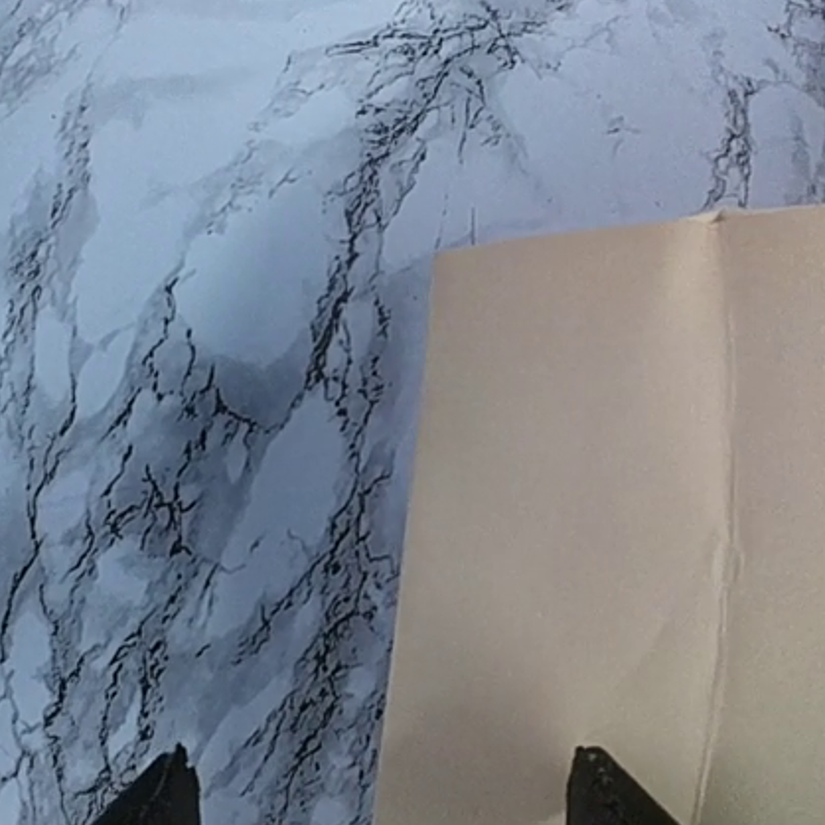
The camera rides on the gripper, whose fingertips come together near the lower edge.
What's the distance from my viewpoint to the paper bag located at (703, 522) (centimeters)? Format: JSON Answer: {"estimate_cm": 9.3}
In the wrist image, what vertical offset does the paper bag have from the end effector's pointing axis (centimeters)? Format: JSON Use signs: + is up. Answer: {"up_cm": 3.7}
